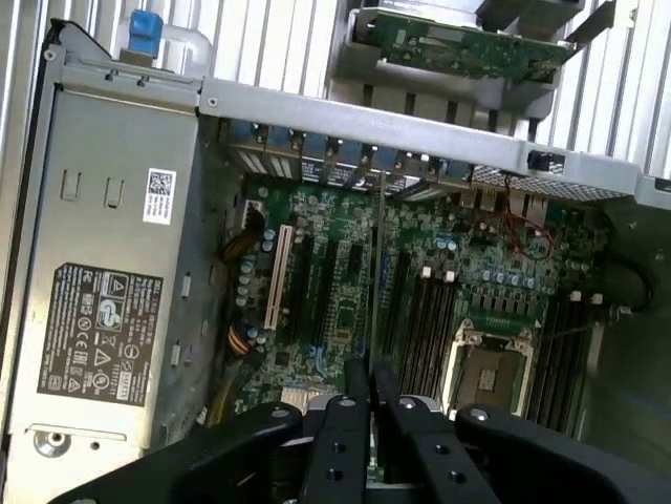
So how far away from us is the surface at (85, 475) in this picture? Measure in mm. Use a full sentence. Looking through the camera, the surface at (85, 475) is about 202 millimeters away.
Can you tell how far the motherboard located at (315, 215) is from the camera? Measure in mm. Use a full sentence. From the look of it, the motherboard located at (315, 215) is 353 millimeters from the camera.
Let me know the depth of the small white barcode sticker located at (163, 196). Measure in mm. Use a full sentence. The small white barcode sticker located at (163, 196) has a depth from the camera of 197 millimeters.
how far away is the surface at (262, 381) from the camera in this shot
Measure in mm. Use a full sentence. From the lens, the surface at (262, 381) is about 355 millimeters away.
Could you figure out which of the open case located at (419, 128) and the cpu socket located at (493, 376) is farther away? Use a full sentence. Between the open case located at (419, 128) and the cpu socket located at (493, 376), the more distant from the lens is the cpu socket.
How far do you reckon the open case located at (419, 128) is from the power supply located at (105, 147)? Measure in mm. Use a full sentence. distance from the open case located at (419, 128) to the power supply located at (105, 147) is roughly 151 millimeters
